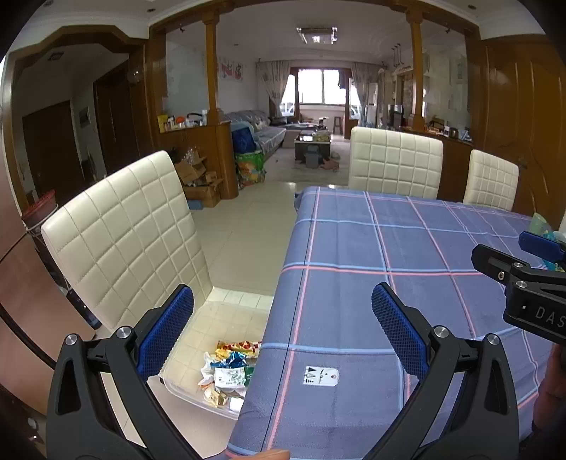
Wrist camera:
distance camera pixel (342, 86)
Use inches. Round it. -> 187in, roughly.
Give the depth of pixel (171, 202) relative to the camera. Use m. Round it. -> Somewhere near 0.51m.
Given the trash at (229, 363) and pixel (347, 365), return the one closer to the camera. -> Pixel (347, 365), it seems.
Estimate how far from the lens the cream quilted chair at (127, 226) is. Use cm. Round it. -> The depth is 38cm.
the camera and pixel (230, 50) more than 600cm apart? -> Nope.
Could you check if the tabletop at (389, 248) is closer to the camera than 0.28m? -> Nope.
